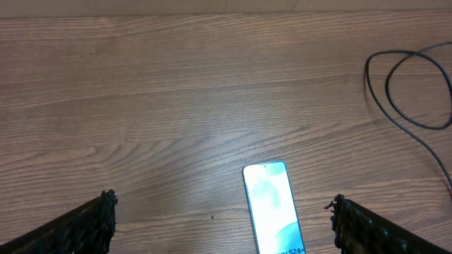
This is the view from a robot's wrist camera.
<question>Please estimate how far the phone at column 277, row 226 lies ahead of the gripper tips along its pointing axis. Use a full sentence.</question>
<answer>In the pointing direction, the distance still to close between the jaws and the phone at column 277, row 226 is 18.9 centimetres.</answer>
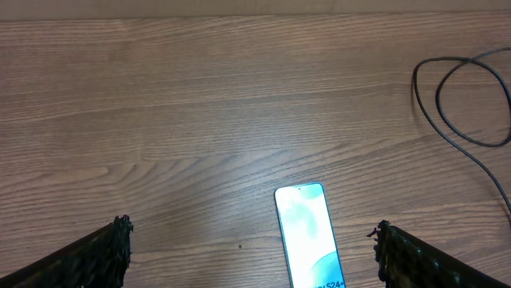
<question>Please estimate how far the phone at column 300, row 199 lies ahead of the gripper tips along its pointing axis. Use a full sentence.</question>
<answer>In the pointing direction, the distance still to close between the jaws and the phone at column 300, row 199 is 23.9 centimetres.</answer>
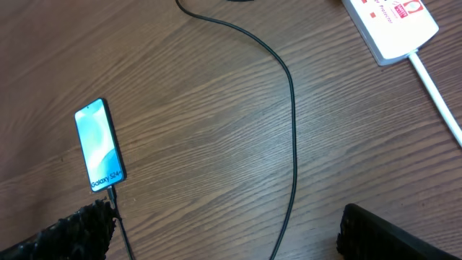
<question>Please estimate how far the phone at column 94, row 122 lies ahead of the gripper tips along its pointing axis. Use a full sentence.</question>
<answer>In the pointing direction, the distance still to close between the jaws and the phone at column 94, row 122 is 31.6 centimetres.</answer>
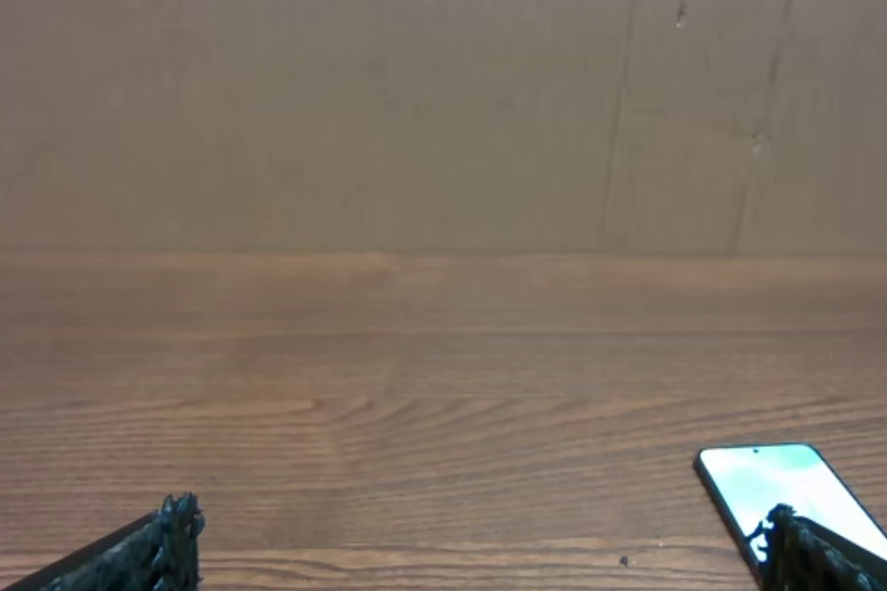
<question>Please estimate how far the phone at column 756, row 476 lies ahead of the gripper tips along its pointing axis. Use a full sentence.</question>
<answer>In the pointing direction, the distance still to close between the jaws and the phone at column 756, row 476 is 19.5 centimetres.</answer>
